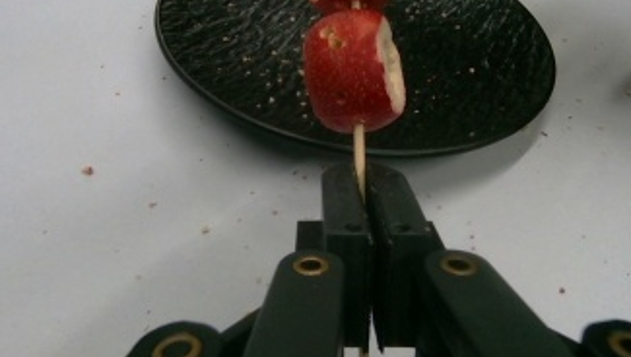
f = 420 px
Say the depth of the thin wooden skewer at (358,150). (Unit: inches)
4.0 in
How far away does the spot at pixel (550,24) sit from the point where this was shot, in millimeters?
285 mm
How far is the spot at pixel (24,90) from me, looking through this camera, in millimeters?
195 mm
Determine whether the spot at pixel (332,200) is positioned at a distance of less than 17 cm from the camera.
yes
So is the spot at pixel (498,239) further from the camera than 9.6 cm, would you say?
yes
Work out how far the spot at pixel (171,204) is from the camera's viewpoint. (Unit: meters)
0.163 m
